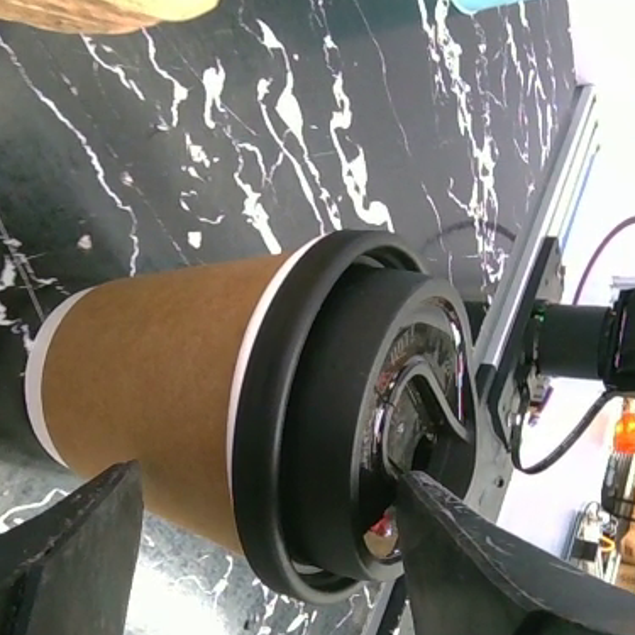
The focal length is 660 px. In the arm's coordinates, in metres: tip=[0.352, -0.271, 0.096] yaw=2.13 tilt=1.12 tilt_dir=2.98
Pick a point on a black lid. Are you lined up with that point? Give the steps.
Black lid: at (354, 419)
Where the gripper would land if it went straight down: (271, 484)
Offset right in the picture ~ -0.011 m (measured in the arm's xy plane; from this camera angle, the point appears right of the landing spot)
Offset up in the picture ~ 0.019 m
Picture right, in the arm's axes = (cos(yaw), sin(yaw)) = (cos(2.13), sin(2.13)) = (-0.531, 0.848)
Picture up, in the arm's axes = (-sin(yaw), cos(yaw)) = (-0.848, -0.531)
Move = offset right * picture right + offset up * picture up = -0.011 * (-0.531, 0.848) + 0.019 * (-0.848, -0.531) = (-0.010, -0.019) m
New position = tip + move = (0.352, -0.271) + (-0.010, -0.019) = (0.342, -0.290) m
Length of the move = sqrt((-0.010)**2 + (-0.019)**2) = 0.021 m
Lined up (within 0.02 m)? 0.021 >= 0.02, so no
